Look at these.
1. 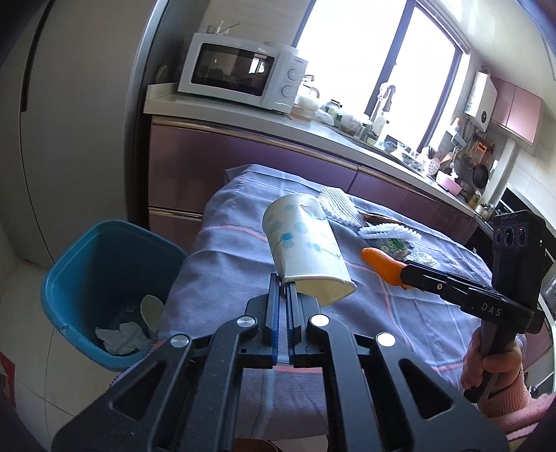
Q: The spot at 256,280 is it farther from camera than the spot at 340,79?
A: Nope.
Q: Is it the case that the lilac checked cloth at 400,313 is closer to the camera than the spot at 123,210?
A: Yep.
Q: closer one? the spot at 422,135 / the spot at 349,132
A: the spot at 349,132
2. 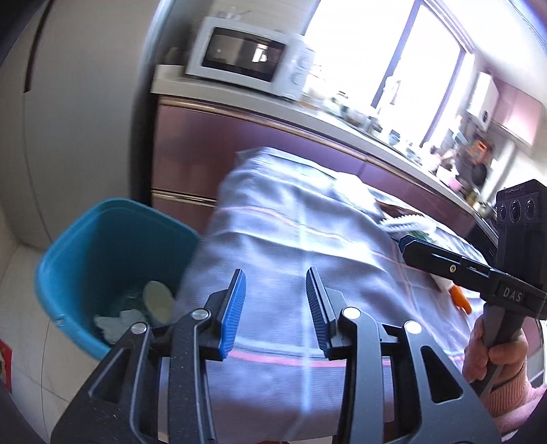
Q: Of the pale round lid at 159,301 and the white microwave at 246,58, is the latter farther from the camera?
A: Yep.
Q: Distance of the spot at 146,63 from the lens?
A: 33.2 centimetres from the camera.
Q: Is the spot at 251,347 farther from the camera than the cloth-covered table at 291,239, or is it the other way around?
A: The cloth-covered table at 291,239 is the farther one.
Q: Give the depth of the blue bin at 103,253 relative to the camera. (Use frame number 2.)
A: The depth is 24.3 centimetres.
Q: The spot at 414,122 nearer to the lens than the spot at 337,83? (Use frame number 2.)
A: Nope.
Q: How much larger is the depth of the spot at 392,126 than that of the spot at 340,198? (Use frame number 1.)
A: Approximately 97.7 centimetres.
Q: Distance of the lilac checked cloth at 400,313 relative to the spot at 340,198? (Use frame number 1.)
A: The distance is about 24.6 centimetres.
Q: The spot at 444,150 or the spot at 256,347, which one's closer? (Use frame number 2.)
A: The spot at 256,347 is in front.
